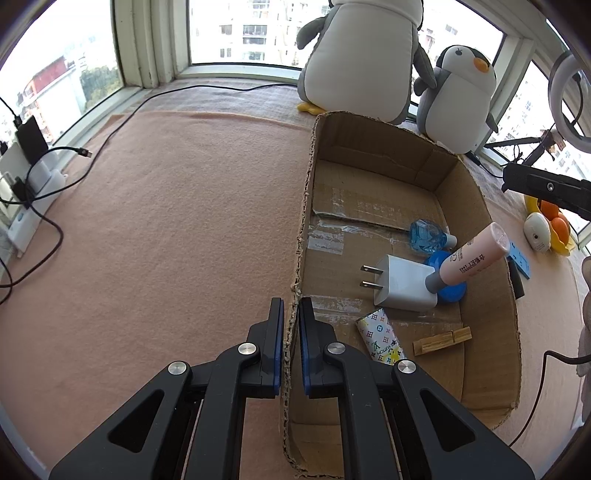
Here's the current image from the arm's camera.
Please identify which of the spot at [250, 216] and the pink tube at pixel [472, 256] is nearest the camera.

the pink tube at pixel [472, 256]

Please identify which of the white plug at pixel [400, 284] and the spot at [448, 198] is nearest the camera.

the white plug at pixel [400, 284]

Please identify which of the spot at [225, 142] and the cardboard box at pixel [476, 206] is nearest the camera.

the cardboard box at pixel [476, 206]

